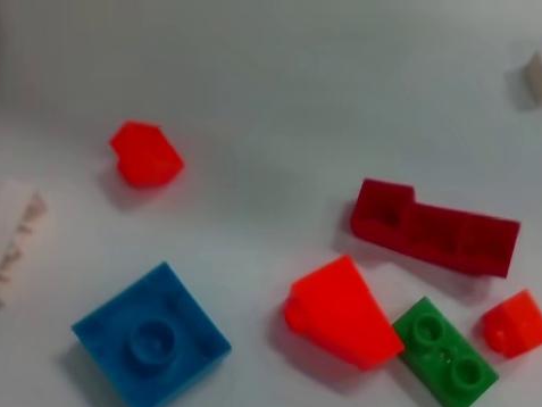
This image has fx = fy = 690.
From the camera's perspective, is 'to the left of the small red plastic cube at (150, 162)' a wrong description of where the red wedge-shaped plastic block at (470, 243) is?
yes

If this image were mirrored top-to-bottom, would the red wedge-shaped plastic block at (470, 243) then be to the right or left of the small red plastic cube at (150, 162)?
right

